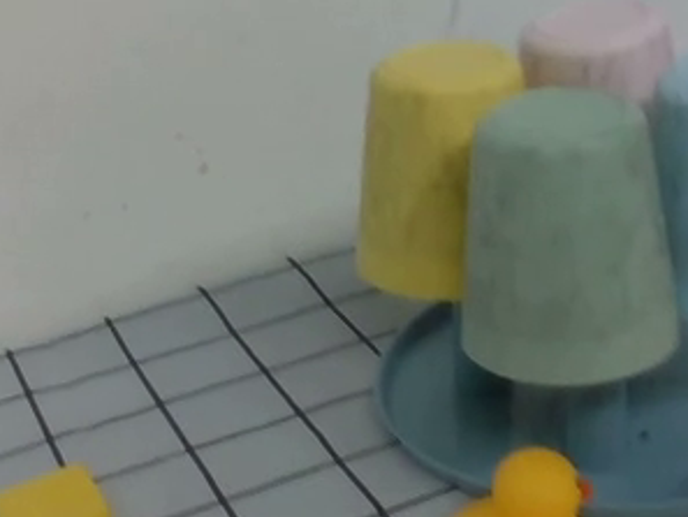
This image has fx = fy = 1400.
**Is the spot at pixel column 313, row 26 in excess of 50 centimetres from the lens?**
yes

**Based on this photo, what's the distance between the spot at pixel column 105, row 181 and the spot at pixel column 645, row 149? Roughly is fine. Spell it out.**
twenty-nine centimetres

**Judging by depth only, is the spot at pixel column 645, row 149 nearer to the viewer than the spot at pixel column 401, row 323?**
yes

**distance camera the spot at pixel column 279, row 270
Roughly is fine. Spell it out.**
seventy-two centimetres

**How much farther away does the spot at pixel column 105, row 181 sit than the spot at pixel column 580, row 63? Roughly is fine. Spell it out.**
fourteen centimetres

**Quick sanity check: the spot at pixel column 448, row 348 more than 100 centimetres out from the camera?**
no

